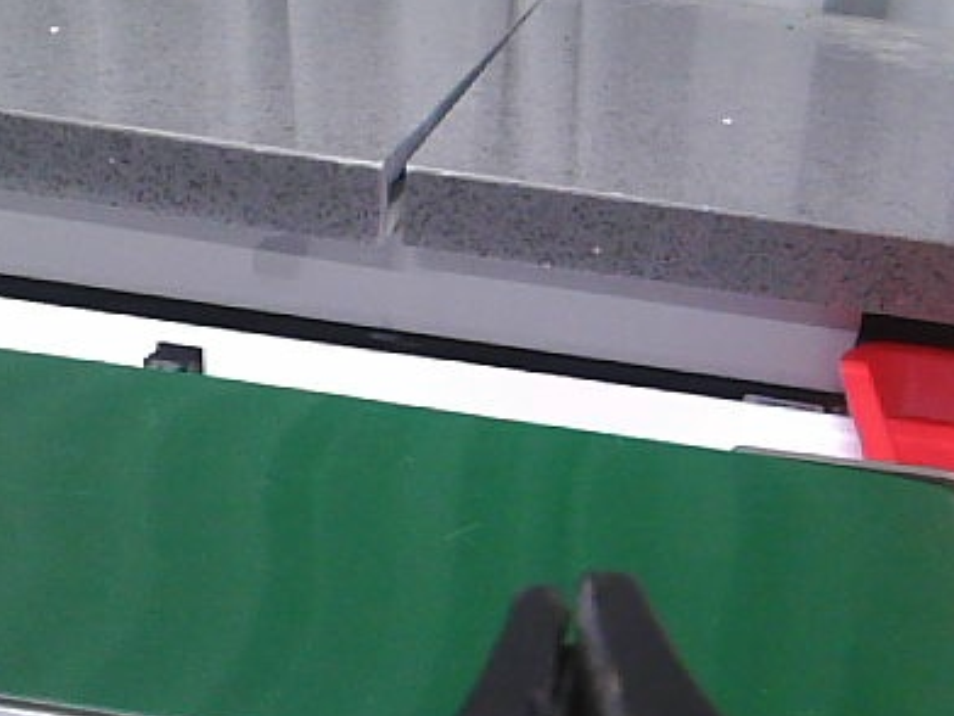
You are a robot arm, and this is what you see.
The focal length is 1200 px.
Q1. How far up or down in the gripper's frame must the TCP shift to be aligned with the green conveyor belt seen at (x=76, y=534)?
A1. 82 millimetres down

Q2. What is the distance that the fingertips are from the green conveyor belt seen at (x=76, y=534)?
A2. approx 232 millimetres

